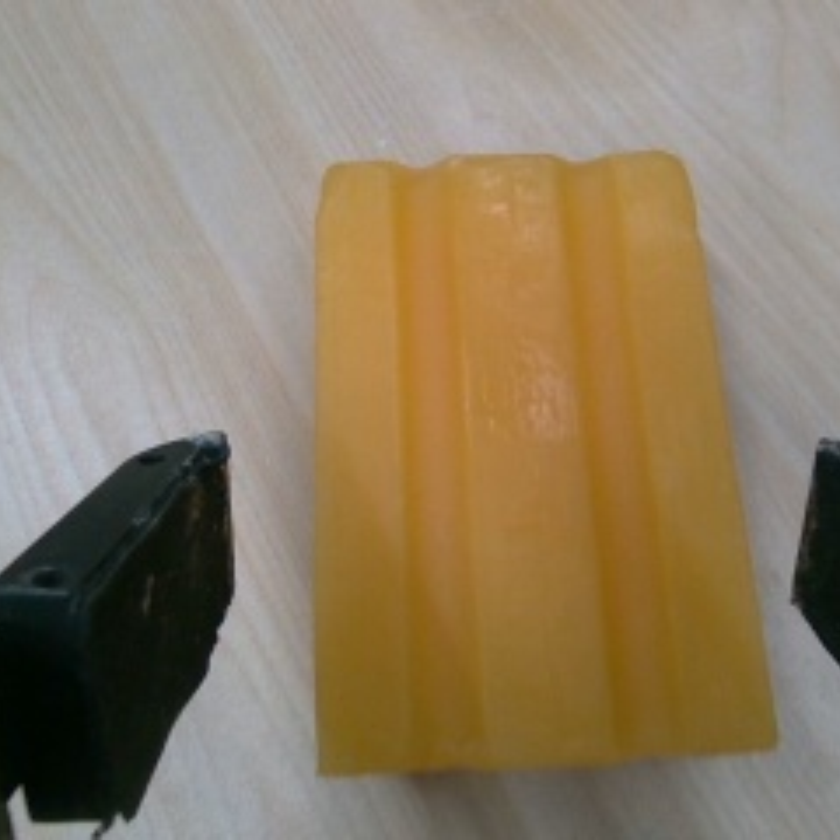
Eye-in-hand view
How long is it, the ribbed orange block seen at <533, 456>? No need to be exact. roughly 0.11 metres
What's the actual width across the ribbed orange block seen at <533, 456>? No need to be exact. roughly 0.07 metres
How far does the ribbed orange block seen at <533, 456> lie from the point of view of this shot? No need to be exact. roughly 0.13 metres
